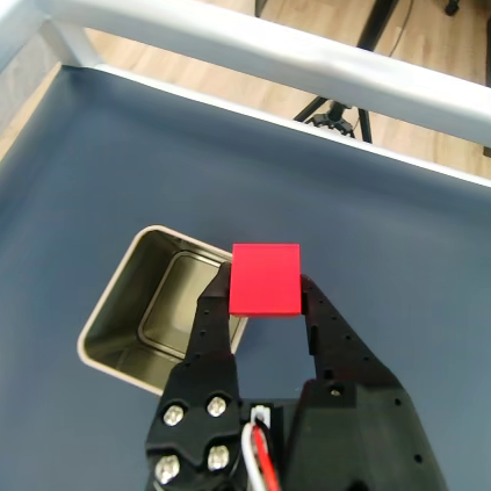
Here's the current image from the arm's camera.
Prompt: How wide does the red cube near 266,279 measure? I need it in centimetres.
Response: 3.1 centimetres.

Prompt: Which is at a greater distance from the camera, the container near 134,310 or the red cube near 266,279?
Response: The container.

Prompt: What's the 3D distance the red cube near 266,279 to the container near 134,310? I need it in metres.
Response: 0.137 metres.

